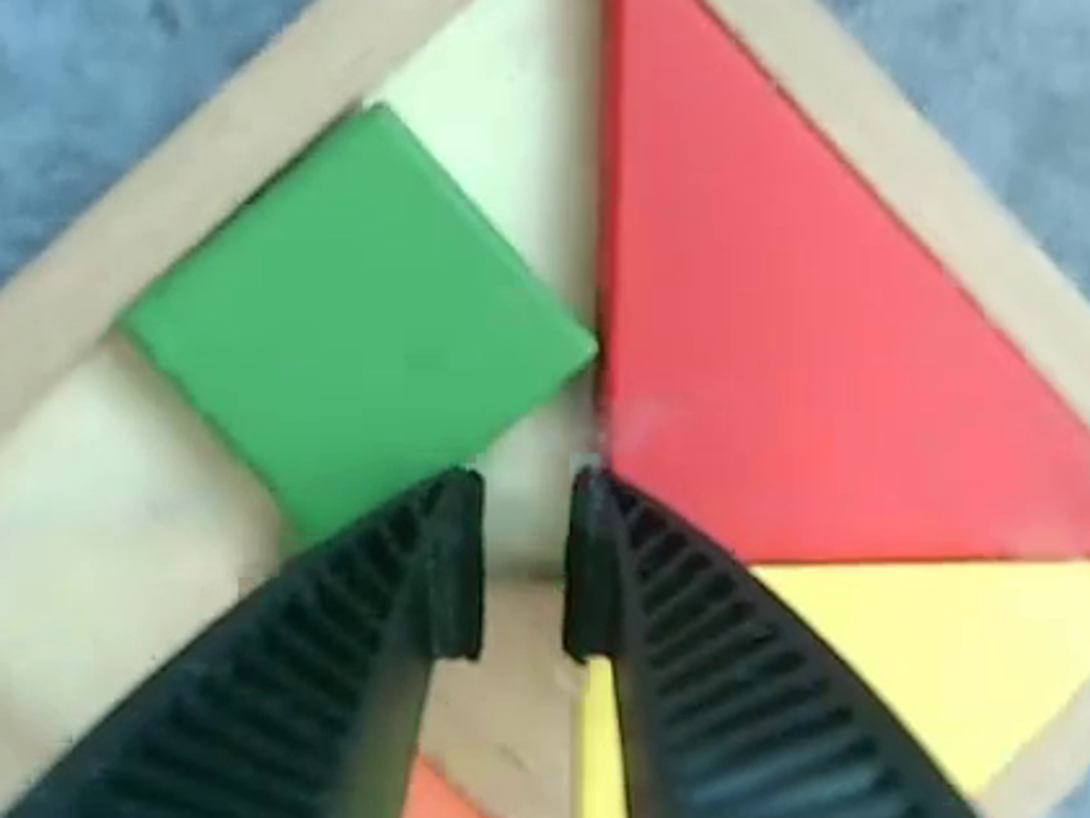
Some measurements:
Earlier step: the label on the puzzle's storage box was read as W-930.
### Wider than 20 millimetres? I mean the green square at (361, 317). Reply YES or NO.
YES

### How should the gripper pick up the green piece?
Grip it gently by opposite edges

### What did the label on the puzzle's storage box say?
The label on the storage box said W-930.

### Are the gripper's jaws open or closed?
Slightly open

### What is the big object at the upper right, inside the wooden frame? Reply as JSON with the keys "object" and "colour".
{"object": "triangular puzzle piece", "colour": "red"}

